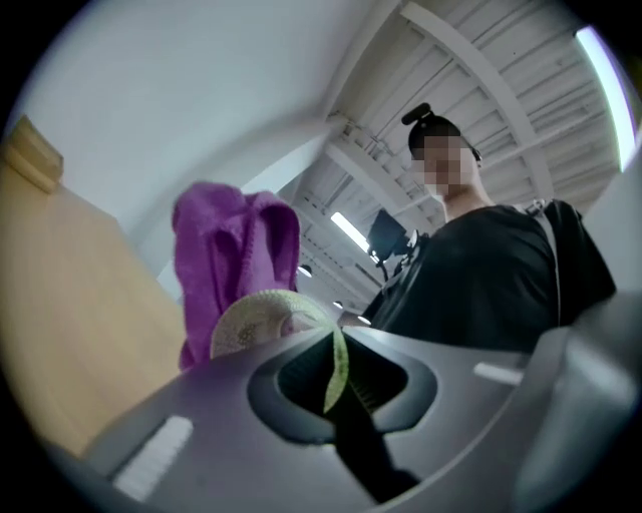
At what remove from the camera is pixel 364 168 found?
1590 millimetres

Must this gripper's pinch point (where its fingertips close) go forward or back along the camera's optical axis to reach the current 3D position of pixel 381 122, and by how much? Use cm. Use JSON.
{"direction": "forward", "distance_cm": 110.7}

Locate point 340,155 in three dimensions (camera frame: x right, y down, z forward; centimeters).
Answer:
(15.3, -113.6, 155.9)

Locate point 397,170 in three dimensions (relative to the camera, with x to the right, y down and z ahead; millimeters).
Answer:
(847, -1007, 1592)

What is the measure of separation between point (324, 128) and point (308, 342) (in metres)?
1.688

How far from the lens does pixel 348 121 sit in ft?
4.518

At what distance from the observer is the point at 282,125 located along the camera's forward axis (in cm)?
98.5

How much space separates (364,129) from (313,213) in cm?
212.1

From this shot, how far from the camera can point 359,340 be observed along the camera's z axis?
0.280 ft

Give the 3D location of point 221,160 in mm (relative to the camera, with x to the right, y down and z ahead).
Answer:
(-701, -621, 787)

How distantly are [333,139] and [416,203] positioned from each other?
3.849 feet

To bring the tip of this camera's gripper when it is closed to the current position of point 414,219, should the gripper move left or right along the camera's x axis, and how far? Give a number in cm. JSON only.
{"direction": "right", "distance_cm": 113.7}

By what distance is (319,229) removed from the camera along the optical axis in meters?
3.706

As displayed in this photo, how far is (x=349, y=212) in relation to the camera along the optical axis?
274.3cm

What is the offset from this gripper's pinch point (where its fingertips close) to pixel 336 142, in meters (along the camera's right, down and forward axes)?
(0.099, -1.335, 1.394)

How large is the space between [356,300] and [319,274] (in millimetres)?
1397

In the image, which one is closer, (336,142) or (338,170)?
(336,142)

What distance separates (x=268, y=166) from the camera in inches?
37.25

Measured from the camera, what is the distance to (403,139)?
1.247 m

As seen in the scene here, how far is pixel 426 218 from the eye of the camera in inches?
73.40

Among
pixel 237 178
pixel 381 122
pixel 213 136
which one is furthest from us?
pixel 381 122

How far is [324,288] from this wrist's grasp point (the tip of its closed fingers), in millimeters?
4434

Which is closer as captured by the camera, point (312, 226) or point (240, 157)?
point (240, 157)

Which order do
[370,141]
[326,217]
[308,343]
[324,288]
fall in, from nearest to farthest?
1. [308,343]
2. [370,141]
3. [326,217]
4. [324,288]

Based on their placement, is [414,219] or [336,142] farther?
[414,219]

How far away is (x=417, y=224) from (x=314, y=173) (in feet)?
5.956

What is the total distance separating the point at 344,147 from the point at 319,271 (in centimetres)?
343.2
